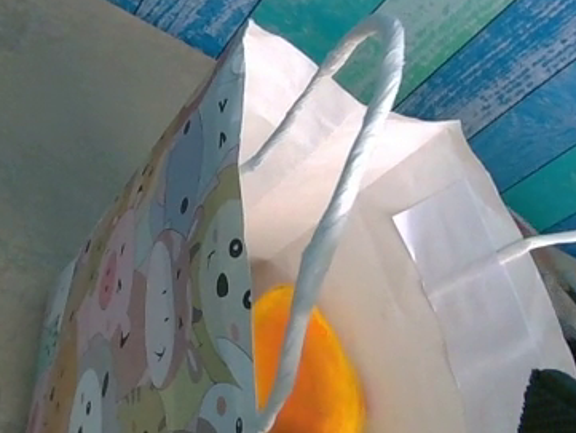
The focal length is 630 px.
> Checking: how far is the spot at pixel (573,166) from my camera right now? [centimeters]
~73.3 centimeters
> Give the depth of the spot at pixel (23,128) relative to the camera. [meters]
~0.454 meters
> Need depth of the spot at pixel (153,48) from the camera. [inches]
~22.6 inches
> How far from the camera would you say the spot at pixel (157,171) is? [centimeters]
~25.0 centimeters
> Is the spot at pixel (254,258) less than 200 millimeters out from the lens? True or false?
False
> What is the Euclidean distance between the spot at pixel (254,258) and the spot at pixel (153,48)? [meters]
~0.293 meters
